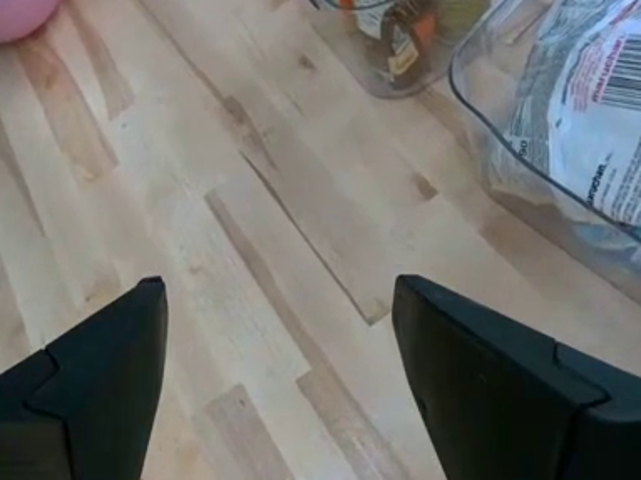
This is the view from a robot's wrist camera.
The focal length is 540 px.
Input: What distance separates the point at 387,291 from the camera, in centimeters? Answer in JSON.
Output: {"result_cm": 34.9}
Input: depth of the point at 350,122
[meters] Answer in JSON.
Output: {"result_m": 0.399}
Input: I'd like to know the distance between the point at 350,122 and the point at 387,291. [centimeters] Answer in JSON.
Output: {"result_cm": 12.8}
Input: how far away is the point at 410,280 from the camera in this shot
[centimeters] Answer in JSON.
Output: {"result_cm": 11.6}
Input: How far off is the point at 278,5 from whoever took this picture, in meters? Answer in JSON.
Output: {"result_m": 0.458}
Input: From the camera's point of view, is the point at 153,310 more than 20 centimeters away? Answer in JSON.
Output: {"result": false}
